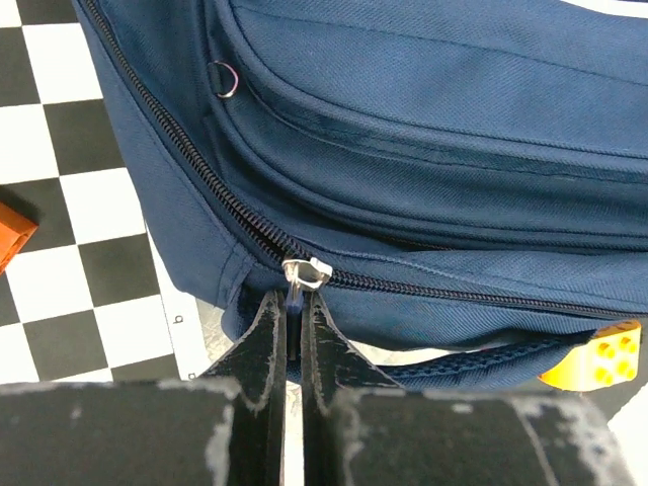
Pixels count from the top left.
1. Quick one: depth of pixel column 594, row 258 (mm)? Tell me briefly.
182 mm.
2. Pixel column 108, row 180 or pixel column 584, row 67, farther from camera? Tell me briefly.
Pixel column 108, row 180.
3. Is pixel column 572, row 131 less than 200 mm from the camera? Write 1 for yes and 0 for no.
1
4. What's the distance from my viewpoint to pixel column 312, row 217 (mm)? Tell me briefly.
Roughly 169 mm from the viewpoint.
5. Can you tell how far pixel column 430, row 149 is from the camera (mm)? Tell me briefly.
Approximately 165 mm.
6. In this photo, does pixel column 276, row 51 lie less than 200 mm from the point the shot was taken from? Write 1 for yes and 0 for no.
1
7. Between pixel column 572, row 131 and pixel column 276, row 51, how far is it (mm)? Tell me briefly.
approx 114 mm
